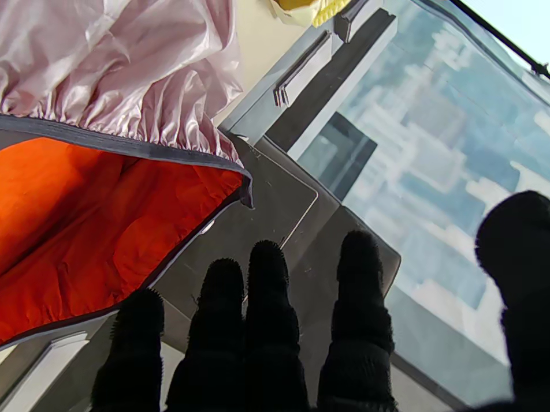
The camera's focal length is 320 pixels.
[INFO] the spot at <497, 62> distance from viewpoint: 82.4 cm.
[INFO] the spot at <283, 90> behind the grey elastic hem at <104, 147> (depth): 48.4 cm.
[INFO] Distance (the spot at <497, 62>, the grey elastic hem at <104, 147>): 101.7 cm.
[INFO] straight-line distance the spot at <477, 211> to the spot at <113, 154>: 71.2 cm.
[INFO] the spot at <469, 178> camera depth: 70.0 cm.
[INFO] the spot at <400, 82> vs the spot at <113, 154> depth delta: 44.8 cm.
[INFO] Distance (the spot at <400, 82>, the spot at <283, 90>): 30.7 cm.
